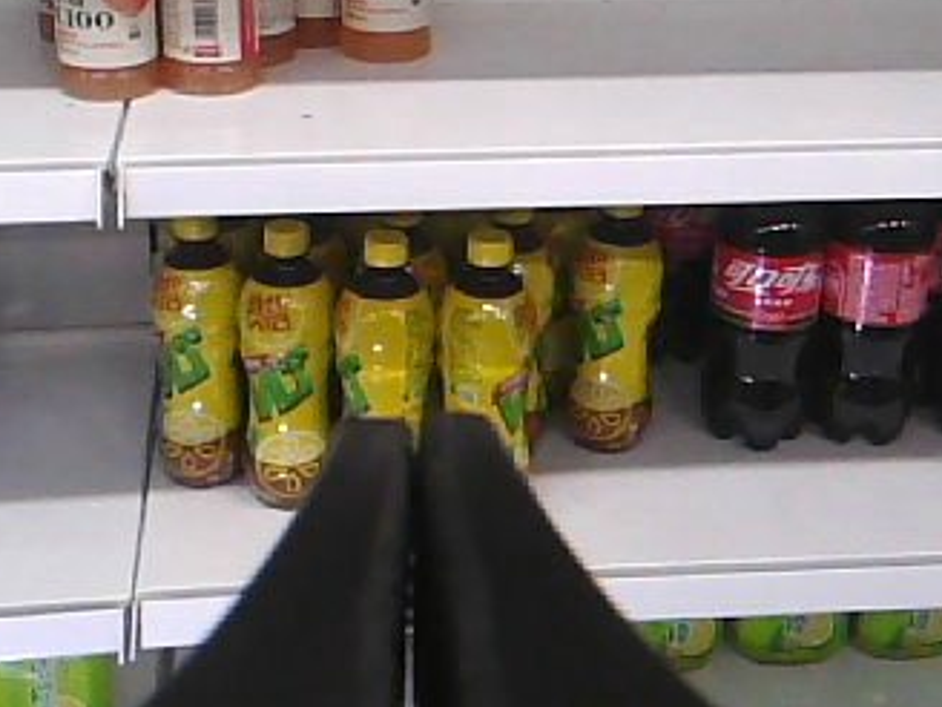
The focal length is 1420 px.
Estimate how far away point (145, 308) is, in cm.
124.1
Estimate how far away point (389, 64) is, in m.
0.98
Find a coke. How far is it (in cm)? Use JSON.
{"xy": [768, 254], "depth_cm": 101.9}
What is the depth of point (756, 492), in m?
1.03
